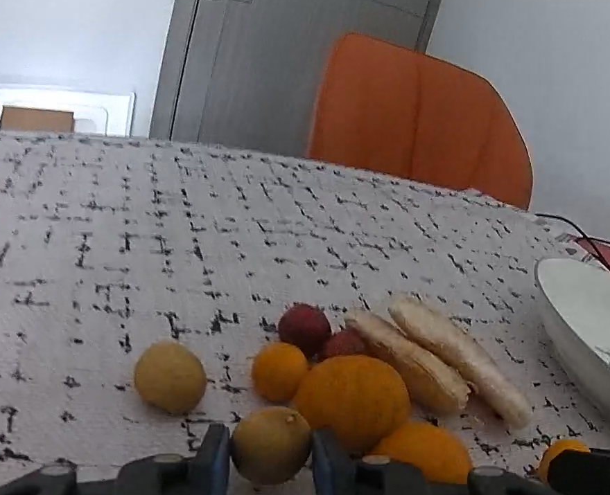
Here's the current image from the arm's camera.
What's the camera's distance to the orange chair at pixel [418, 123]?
Maybe 88.2 cm.
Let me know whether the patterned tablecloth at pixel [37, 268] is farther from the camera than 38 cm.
No.
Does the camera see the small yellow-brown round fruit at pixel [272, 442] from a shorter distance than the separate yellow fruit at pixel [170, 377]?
Yes.
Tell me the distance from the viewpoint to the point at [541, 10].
125.3 cm from the camera.
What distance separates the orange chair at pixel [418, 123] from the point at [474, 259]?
Approximately 52.7 cm.
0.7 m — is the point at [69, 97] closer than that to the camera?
No.
